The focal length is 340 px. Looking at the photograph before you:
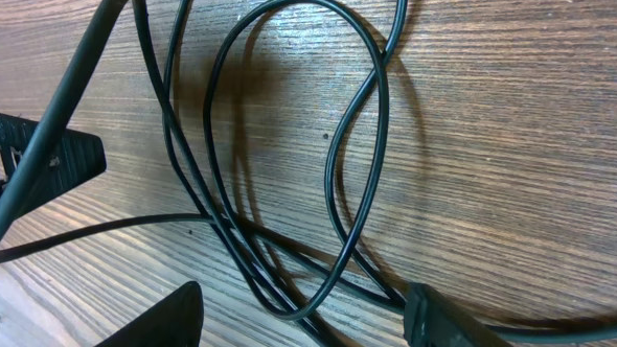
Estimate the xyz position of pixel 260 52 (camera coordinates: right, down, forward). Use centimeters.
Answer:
(-2.1, -5.3, 14.9)

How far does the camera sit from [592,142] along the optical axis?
9.6 cm

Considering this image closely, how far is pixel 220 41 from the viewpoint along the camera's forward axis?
0.159m

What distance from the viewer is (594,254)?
0.099 meters

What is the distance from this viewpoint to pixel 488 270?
0.114 m

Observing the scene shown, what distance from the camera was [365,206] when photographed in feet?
0.411

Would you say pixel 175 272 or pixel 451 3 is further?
pixel 175 272

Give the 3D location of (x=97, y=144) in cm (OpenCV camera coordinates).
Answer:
(-8.2, -1.1, 13.1)

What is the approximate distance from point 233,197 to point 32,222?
242 mm

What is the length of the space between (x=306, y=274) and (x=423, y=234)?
56 millimetres

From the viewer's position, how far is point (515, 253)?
109mm

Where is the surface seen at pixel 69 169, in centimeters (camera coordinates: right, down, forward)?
(-8.9, -0.1, 12.5)

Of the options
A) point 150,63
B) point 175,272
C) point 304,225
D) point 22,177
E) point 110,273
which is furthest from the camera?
point 110,273

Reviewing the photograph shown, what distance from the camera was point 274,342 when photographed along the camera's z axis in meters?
0.168

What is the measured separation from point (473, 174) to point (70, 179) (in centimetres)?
14.4

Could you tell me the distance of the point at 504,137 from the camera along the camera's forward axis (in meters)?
0.106

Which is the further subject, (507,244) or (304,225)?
(304,225)

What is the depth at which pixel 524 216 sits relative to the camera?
10.6 cm

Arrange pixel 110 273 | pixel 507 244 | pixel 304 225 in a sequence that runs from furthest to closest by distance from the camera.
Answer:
1. pixel 110 273
2. pixel 304 225
3. pixel 507 244

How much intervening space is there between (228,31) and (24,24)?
0.206m

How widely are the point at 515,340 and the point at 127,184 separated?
0.216 m

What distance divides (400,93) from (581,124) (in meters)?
0.054

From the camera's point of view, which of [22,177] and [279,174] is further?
[279,174]
